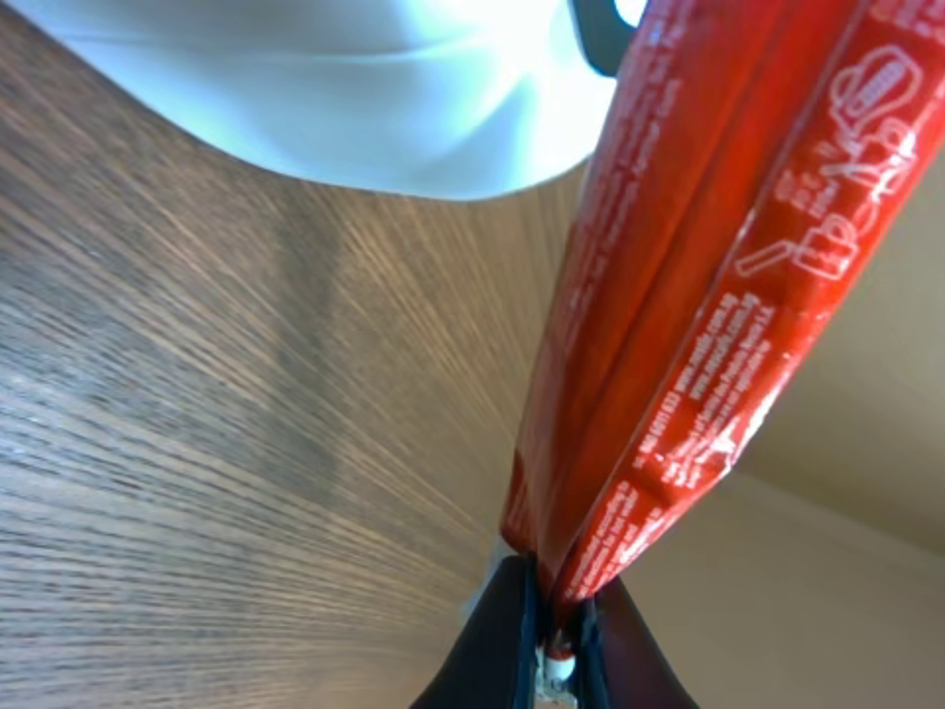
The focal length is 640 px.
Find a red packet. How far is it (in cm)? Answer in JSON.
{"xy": [790, 101], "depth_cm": 5.4}
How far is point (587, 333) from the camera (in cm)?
7.0
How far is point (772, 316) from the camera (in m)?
0.060
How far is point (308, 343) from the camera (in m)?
0.153
